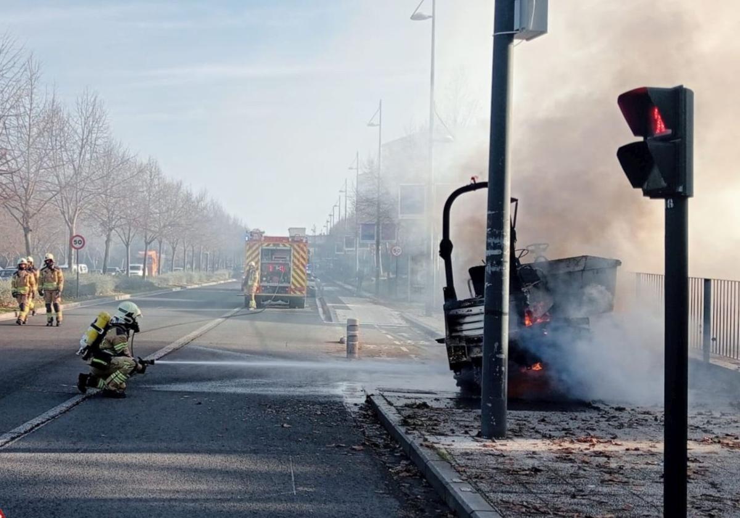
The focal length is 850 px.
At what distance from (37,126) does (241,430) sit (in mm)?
24288

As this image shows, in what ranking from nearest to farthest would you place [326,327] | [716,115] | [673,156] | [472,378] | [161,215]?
[673,156] → [472,378] → [716,115] → [326,327] → [161,215]

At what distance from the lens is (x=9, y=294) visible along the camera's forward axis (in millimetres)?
26609

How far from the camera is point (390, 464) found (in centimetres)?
686

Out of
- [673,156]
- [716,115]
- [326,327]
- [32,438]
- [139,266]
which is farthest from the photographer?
[139,266]

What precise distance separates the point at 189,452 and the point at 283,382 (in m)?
4.90

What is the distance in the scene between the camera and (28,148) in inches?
1123

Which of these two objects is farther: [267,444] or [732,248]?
[732,248]

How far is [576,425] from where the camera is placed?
27.6 feet

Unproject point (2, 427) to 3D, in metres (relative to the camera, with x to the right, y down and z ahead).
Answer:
(-3.35, 1.53, 7.77)

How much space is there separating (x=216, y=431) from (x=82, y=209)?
33046 mm

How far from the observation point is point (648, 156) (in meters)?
4.13

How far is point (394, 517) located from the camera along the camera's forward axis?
17.4 ft

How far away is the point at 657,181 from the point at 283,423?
17.6 feet

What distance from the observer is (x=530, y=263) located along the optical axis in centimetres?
1147

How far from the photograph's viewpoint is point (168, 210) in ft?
169

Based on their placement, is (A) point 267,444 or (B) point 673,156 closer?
(B) point 673,156

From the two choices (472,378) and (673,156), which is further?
(472,378)

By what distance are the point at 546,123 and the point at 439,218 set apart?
1228 centimetres

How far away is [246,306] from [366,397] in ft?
75.3

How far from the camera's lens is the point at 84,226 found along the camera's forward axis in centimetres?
6072

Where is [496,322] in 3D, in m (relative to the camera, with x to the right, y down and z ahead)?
(1.13, 0.56, 7.60)

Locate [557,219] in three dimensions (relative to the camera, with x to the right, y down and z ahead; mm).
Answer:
(3405, -721, 15477)
